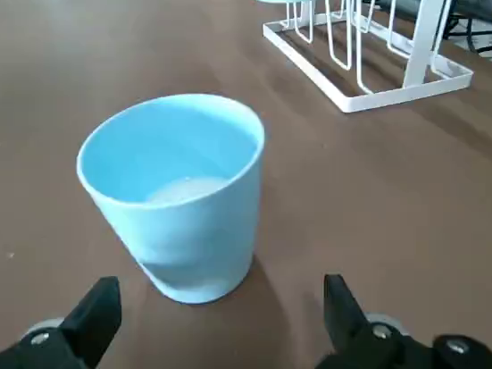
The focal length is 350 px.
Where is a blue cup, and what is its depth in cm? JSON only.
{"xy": [170, 168], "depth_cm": 17.9}
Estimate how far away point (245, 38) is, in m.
0.464
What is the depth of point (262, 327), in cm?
16.2
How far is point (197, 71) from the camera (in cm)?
39.2
